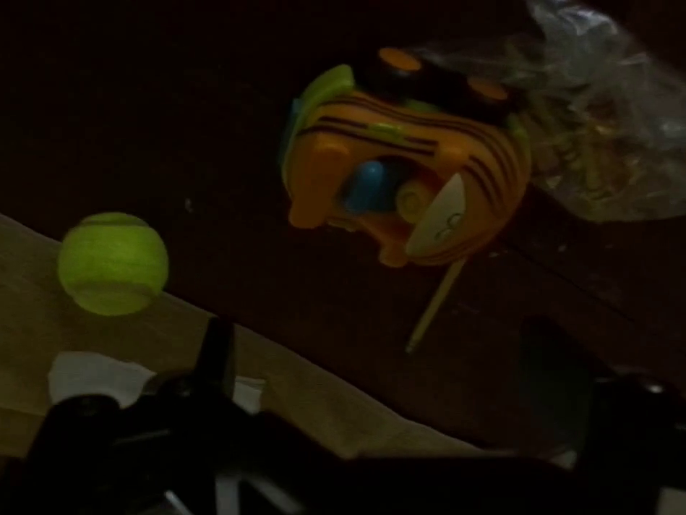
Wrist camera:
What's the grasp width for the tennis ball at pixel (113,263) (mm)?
60 mm
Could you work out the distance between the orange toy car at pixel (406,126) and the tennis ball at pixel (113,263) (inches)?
6.6 in
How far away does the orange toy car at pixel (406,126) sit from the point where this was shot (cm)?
22.7 cm
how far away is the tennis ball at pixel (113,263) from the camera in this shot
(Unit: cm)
28.6 cm
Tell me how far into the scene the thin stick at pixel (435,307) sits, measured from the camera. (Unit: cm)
36.6 cm
